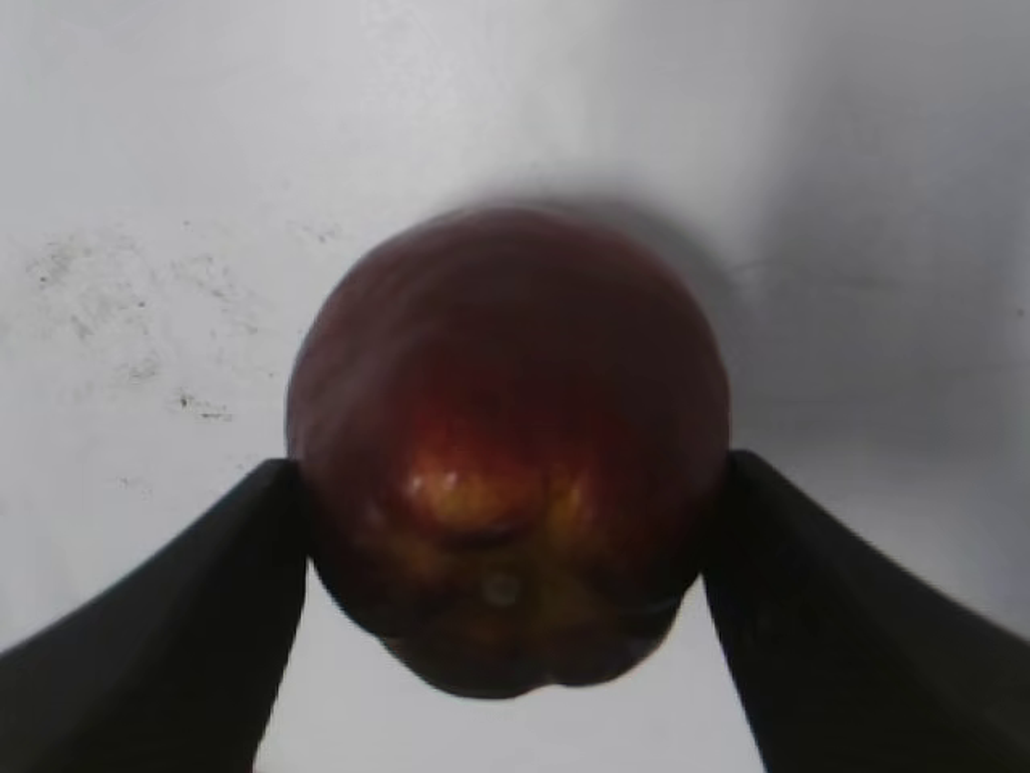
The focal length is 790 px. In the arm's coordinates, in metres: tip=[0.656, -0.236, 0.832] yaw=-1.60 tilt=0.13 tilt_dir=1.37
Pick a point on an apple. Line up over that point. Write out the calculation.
Apple: pixel (507, 437)
Going straight down, the gripper lands at: (510, 523)
Gap right in the picture ≈ 0.001 m
Gap up in the picture ≈ 0.025 m
Picture right, in the arm's axes = (cos(yaw), sin(yaw)) = (cos(-1.60), sin(-1.60)) = (-0.029, -1.000)
Picture up, in the arm's axes = (-sin(yaw), cos(yaw)) = (1.000, -0.029)
Move = gap right × picture right + gap up × picture up = 0.001 × (-0.029, -1.000) + 0.025 × (1.000, -0.029) = (0.025, -0.002) m
Goal = tip + move = (0.656, -0.236) + (0.025, -0.002) = (0.681, -0.238) m
Length of the move = √(0.025² + (-0.002)²) = 0.025 m
Lined up before moving (within 0.02 m)? 0.025 ≥ 0.02, so no
